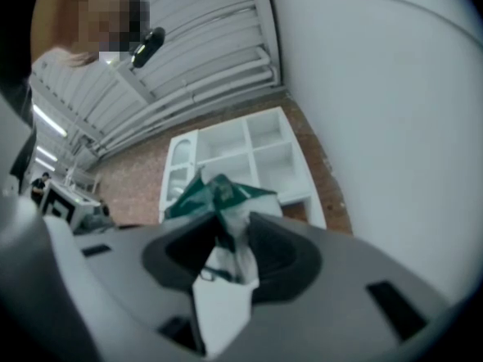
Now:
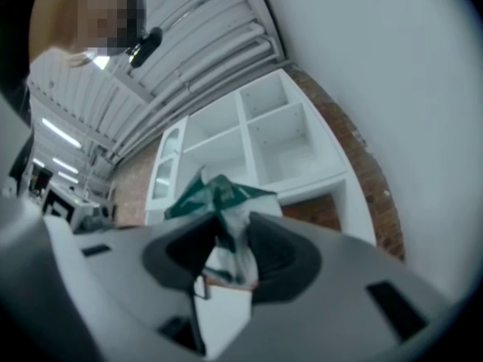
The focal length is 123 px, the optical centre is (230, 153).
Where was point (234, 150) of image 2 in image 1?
[237, 165]
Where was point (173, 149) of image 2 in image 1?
[186, 159]
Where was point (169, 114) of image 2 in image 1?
[168, 117]
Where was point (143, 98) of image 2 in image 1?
[143, 96]
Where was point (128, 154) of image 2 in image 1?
[116, 148]
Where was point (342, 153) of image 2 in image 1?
[311, 181]
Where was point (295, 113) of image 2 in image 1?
[286, 145]
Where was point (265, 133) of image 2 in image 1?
[262, 157]
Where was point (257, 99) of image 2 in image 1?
[257, 126]
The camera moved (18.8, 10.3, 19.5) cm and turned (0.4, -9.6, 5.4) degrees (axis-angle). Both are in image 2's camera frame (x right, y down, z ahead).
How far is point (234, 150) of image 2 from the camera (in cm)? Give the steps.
In image 1: (237, 165)
Lens distortion: small
Corrected for the turn = (237, 165) rotated by (-0.4, 9.6, -5.4) degrees = (259, 164)
Parallax in x = 259 − 234 = 25 px
Pixels from centre = 259 − 230 = 29 px
Depth = (focal length × move right − pixels from centre × move ahead) ÷ parallax = (123 × 18.8 − 29 × 19.5) ÷ 25 = (2312.4 − 565.5) ÷ 25 = 1746.9 ÷ 25 = 69.9 cm
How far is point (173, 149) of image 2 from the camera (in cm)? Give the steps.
In image 1: (186, 159)
Lens distortion: small
Corrected for the turn = (186, 159) rotated by (-0.4, 9.6, -5.4) degrees = (209, 163)
Parallax in x = 209 − 173 = 36 px
Pixels from centre = 209 − 230 = -21 px
Depth = (focal length × move right − pixels from centre × move ahead) ÷ parallax = (123 × 18.8 − (-21) × 19.5) ÷ 36 = (2312.4 − (-409.5)) ÷ 36 = 2721.9 ÷ 36 = 75.6 cm
